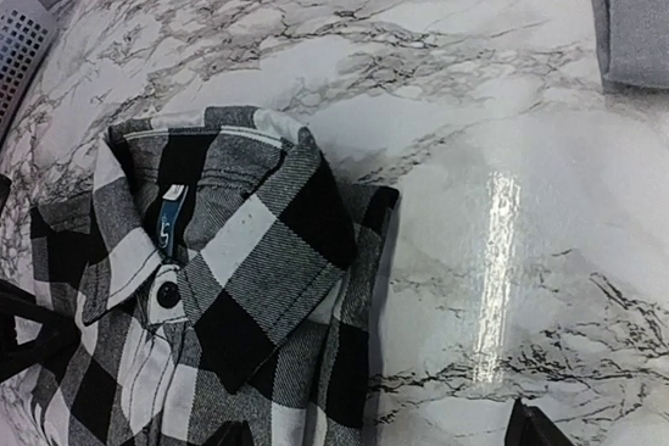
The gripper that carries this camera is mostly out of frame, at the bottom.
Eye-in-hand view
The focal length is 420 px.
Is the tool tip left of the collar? no
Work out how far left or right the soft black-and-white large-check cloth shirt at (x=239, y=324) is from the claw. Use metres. 0.050 left
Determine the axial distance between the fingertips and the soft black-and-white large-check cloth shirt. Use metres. 0.063
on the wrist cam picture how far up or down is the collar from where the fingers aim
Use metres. 0.013 up
